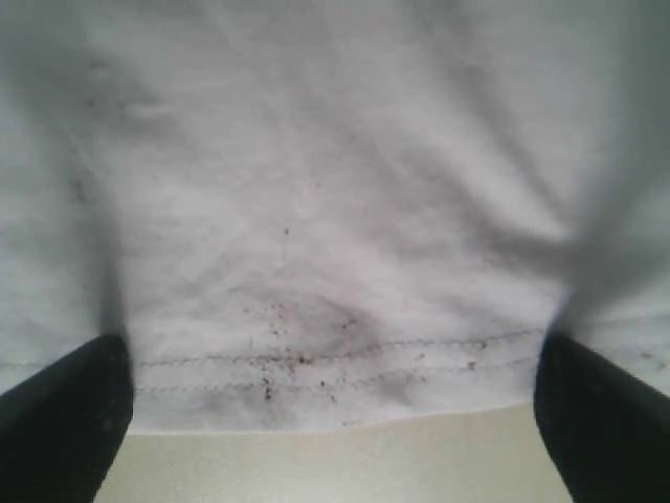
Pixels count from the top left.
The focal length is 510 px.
What's the straight distance from the surface at [110, 160] over to the surface at [95, 260]?
-> 2.2 centimeters.
What's the straight distance from the surface at [509, 109] over to the surface at [421, 239]?
A. 3.1 centimeters
B. 0.9 centimeters
C. 5.8 centimeters
D. 1.7 centimeters
-> A.
What's the straight distance from the surface at [394, 388] over to the surface at [385, 364]?
-> 0.6 centimeters.
